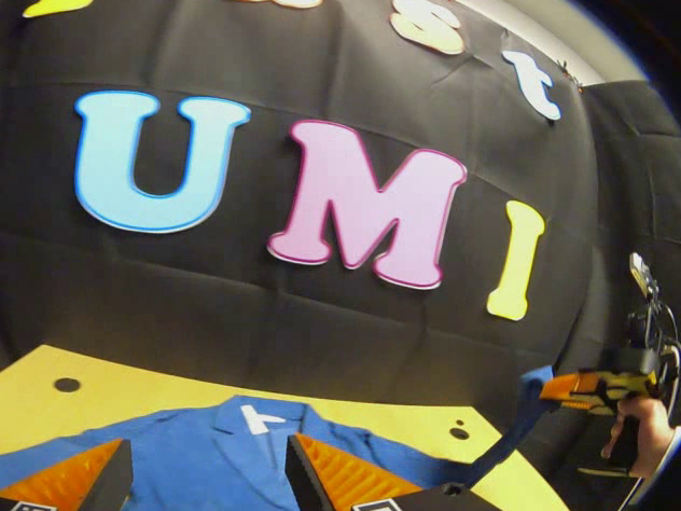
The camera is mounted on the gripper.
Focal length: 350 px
[INFO] measured depth of the spot at x=253, y=205: 60 centimeters.
[INFO] estimated 3D distance, the spot at x=160, y=46 to the yellow table at x=24, y=406: 81 centimeters.
[INFO] the spot at x=160, y=46 camera distance: 50 centimeters.
[INFO] closer to camera (the spot at x=253, y=329 vs the yellow table at x=24, y=406): The yellow table at x=24, y=406.
[INFO] nearer item, the spot at x=228, y=503 vs the spot at x=374, y=361: The spot at x=228, y=503.
[INFO] the spot at x=320, y=279 observed depth: 66 centimeters.
[INFO] estimated depth of the spot at x=438, y=441: 59 centimeters.
